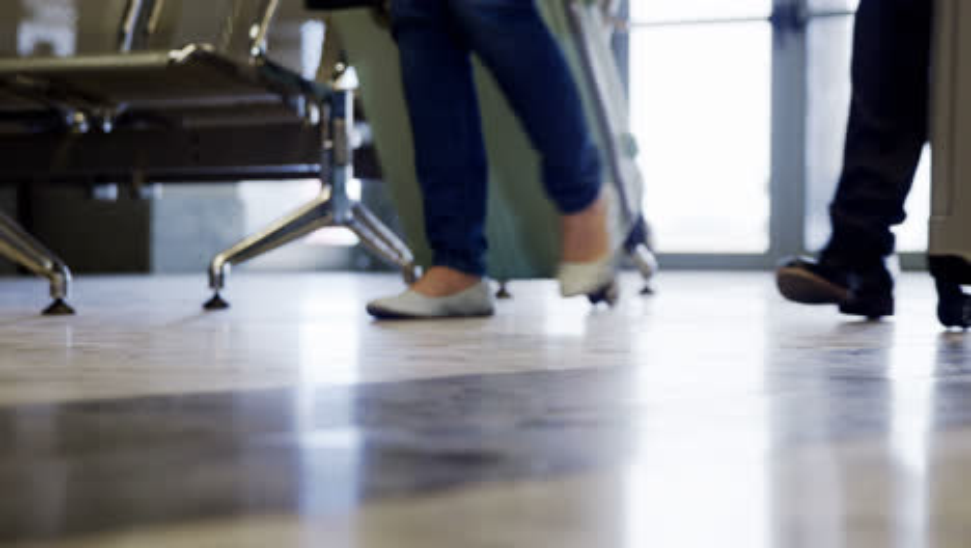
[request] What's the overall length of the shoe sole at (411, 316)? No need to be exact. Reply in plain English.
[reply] That's around 0.2 metres.
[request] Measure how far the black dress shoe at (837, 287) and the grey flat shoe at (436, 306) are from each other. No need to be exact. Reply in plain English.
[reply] Estimated: 0.7 metres.
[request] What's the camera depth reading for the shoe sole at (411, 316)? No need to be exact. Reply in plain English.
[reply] Around 3.4 metres.
